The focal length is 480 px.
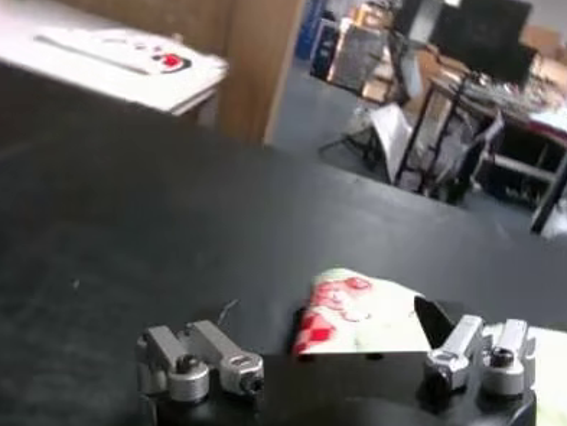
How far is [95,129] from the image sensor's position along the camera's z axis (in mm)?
508

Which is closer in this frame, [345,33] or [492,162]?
[492,162]

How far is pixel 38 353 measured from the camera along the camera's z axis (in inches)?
9.33

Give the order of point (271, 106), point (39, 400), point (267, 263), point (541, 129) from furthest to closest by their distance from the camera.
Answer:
point (541, 129) > point (271, 106) > point (267, 263) > point (39, 400)

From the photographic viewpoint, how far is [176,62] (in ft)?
2.833

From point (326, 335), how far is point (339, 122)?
14.152ft

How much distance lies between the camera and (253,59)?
1.128 m

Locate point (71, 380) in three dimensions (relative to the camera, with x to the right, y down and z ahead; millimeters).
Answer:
(-99, 78, 229)

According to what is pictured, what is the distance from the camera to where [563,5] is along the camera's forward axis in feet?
18.617

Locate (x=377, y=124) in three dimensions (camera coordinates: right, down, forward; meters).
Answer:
(0.637, -0.596, 3.158)

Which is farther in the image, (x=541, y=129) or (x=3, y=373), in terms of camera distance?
(x=541, y=129)

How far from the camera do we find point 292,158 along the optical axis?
1.987 ft

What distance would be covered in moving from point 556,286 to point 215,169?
0.383m

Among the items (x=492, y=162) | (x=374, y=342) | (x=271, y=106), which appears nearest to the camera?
(x=374, y=342)

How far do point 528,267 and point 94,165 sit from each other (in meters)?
0.463

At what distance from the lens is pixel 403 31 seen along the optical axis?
2.871m

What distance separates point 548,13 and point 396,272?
22.262 feet

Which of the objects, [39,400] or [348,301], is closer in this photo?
[39,400]

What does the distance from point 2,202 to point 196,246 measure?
138 mm

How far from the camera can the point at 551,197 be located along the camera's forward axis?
7.420 feet

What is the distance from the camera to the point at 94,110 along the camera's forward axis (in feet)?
1.816

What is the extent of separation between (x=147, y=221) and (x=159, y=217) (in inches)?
0.47

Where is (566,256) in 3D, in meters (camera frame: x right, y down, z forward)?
(0.360, 0.055, 0.582)
